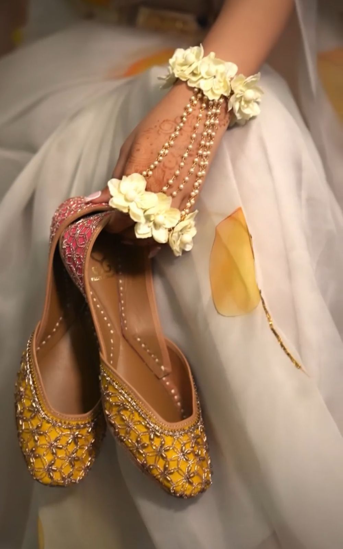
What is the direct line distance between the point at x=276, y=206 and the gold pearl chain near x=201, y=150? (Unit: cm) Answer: 6.5cm
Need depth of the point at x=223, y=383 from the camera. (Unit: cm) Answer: 43.1cm
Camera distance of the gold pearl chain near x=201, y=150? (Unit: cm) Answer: 46.9cm
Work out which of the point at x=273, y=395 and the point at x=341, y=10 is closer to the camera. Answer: the point at x=273, y=395
